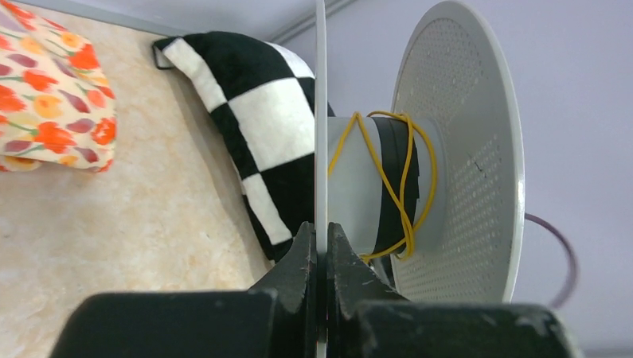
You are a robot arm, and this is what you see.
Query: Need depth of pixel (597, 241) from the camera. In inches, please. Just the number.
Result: 29.9
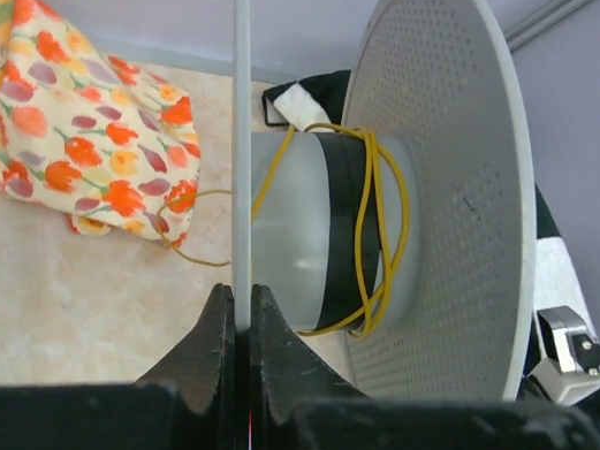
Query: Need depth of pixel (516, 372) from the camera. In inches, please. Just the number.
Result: 4.8
